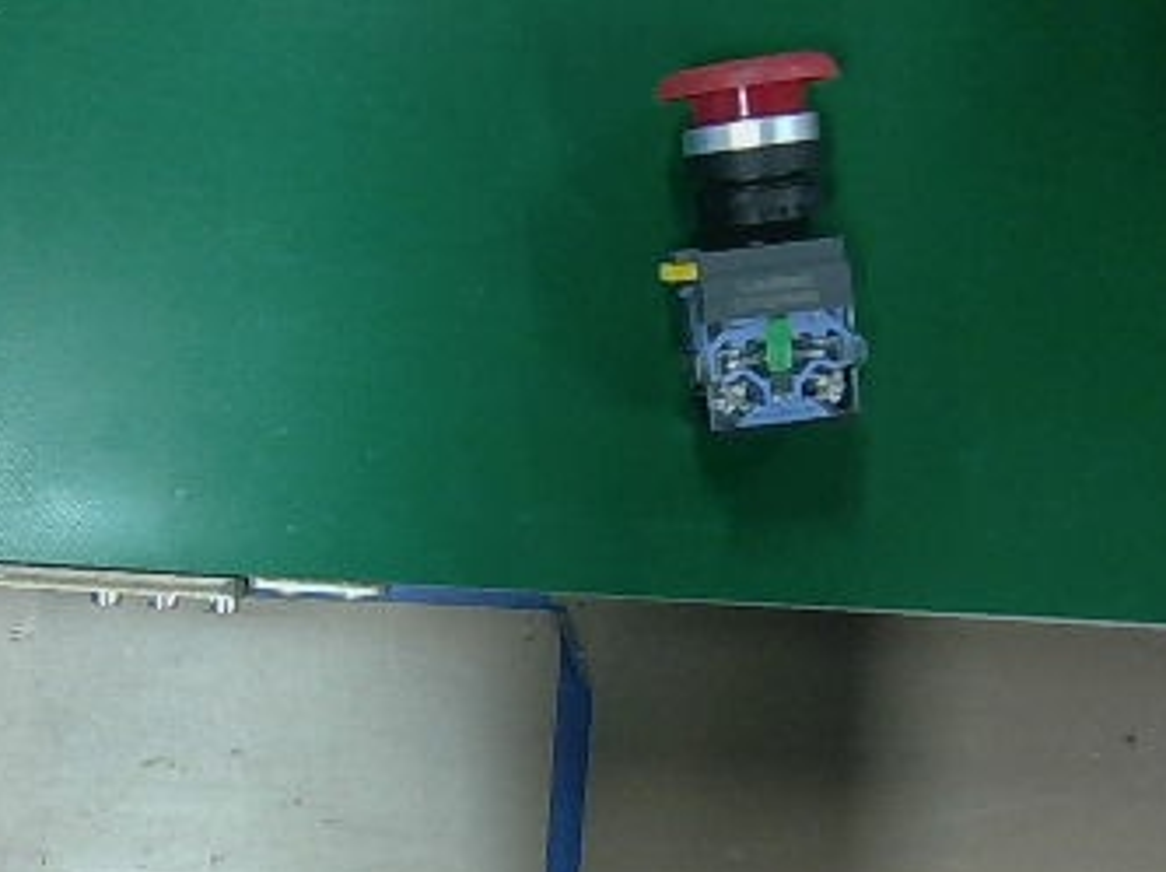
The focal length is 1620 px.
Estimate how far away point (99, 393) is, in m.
0.381
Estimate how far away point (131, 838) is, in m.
0.473
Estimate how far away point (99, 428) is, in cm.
38.2
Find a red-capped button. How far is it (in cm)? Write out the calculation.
Position in the image: (744, 89)
Edge pixels: (663, 101), (836, 75)
Size in pixels = sqrt((836 - 663)^2 + (101 - 75)^2) = 175 px
Physical size: about 3.9 cm
Depth = focal length * physical size / size in pixels = 1620 * 3.9 / 175 = 36.1 cm
